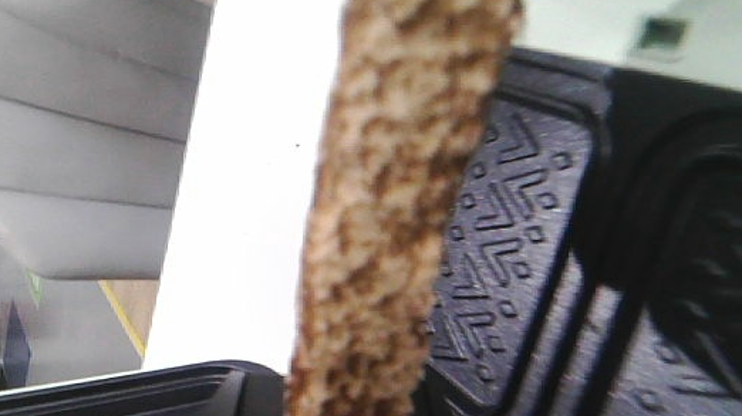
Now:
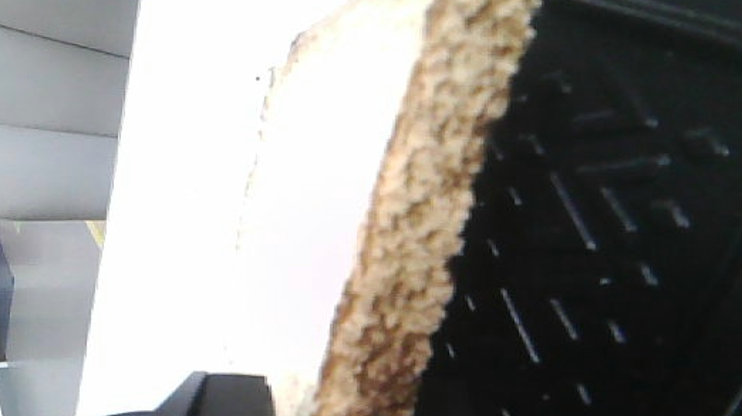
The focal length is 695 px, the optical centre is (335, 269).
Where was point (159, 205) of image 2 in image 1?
[210, 249]
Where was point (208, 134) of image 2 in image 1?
[254, 190]
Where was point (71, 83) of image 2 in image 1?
[115, 160]
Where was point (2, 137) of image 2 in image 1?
[53, 206]
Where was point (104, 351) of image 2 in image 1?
hidden
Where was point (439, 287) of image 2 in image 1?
moved
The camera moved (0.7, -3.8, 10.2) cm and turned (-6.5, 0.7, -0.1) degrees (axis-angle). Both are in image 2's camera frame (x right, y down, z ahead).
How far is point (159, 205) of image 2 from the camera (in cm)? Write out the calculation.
Same point in image 1: (210, 249)
Lens distortion: small
With the camera's turn undone = (210, 249) rotated by (6.5, -0.7, 0.1) degrees = (200, 169)
Disparity in x = 200 - 159 = 41 px
Pixels from centre = 200 - 335 = -135 px
Depth = (focal length * move right - pixels from centre * move ahead) / disparity = (695 * 0.7 - (-135) * 10.2) / 41 = (486.5 - (-1377)) / 41 = 1863.5 / 41 = 45.5 cm
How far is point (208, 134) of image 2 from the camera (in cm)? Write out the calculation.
Same point in image 1: (254, 190)
Lens distortion: small
With the camera's turn undone = (254, 190) rotated by (6.5, -0.7, 0.1) degrees = (244, 108)
Disparity in x = 244 - 208 = 36 px
Pixels from centre = 244 - 335 = -91 px
Depth = (focal length * move right - pixels from centre * move ahead) / disparity = (695 * 0.7 - (-91) * 10.2) / 36 = (486.5 - (-928.2)) / 36 = 1414.7 / 36 = 39.3 cm
